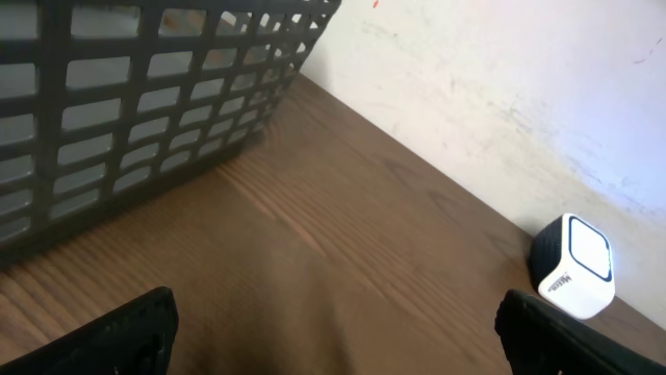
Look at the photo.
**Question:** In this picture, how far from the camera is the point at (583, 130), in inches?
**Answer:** It's about 20 in away.

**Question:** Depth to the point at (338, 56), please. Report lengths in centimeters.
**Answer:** Around 59 cm.

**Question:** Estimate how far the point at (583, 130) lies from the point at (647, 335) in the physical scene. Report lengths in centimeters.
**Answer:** roughly 35 cm

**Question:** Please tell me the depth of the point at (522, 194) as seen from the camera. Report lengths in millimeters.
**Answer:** Roughly 574 mm from the viewpoint.

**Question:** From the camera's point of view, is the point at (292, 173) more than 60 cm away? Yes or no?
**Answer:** no

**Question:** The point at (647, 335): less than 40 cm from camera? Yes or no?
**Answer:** no

